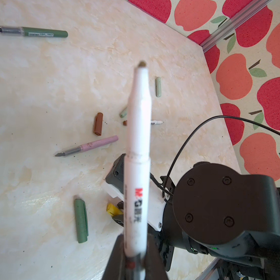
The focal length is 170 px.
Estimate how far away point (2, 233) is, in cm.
20.2
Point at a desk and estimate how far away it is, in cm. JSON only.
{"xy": [0, 102], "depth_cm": 23.7}
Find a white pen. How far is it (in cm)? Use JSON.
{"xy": [138, 154], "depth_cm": 6.4}
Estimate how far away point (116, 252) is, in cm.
7.8
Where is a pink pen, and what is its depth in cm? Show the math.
Location: (94, 144)
Edge pixels: (55, 156), (118, 138)
Size in pixels = sqrt((118 - 55)^2 + (156 - 138)^2) = 66 px
Actual size: about 12.0 cm
Depth = focal length * actual size / size in pixels = 170 * 12.0 / 66 = 30.9 cm
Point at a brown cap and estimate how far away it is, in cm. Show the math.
Location: (98, 123)
Edge pixels: (96, 135), (99, 112)
Size in pixels = sqrt((99 - 96)^2 + (135 - 112)^2) = 23 px
Actual size: about 4.3 cm
Depth = focal length * actual size / size in pixels = 170 * 4.3 / 23 = 31.8 cm
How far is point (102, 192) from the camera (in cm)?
29.5
